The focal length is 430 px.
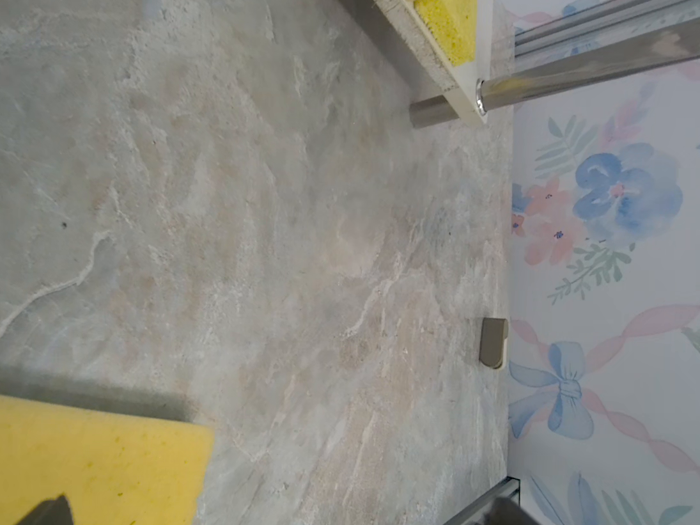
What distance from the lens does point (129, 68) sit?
0.641ft

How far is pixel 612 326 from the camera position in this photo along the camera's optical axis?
748mm

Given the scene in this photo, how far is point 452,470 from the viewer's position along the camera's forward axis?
0.532m

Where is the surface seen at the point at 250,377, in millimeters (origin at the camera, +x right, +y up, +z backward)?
(-62, -67, -256)

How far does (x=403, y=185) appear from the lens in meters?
0.441

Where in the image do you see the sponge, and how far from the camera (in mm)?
(44, 480), 138 mm

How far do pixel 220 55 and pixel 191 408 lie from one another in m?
0.189

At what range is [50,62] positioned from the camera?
164mm

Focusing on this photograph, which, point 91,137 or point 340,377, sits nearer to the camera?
point 91,137

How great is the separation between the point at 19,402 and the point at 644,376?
80.5 centimetres

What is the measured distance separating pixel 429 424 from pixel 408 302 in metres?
0.132

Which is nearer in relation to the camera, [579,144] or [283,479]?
[283,479]

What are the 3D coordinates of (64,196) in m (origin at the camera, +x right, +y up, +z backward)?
(-0.123, 0.026, -0.167)

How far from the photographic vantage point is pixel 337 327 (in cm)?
33.8

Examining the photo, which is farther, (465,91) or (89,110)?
(465,91)

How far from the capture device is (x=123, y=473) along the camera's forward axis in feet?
0.539

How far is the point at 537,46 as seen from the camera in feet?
2.792

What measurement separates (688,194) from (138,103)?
0.795 meters
